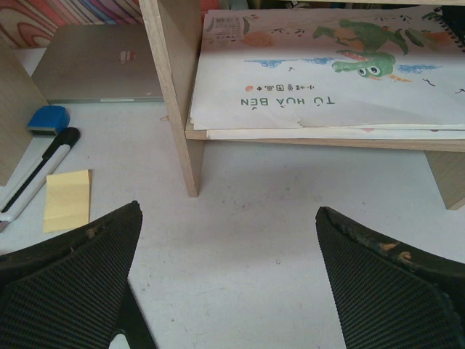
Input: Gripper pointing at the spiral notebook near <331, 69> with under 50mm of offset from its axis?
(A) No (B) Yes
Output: A
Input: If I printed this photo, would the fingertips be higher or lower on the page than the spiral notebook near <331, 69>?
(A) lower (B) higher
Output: A
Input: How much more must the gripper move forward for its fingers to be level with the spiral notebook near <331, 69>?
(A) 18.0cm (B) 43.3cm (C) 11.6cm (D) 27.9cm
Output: A
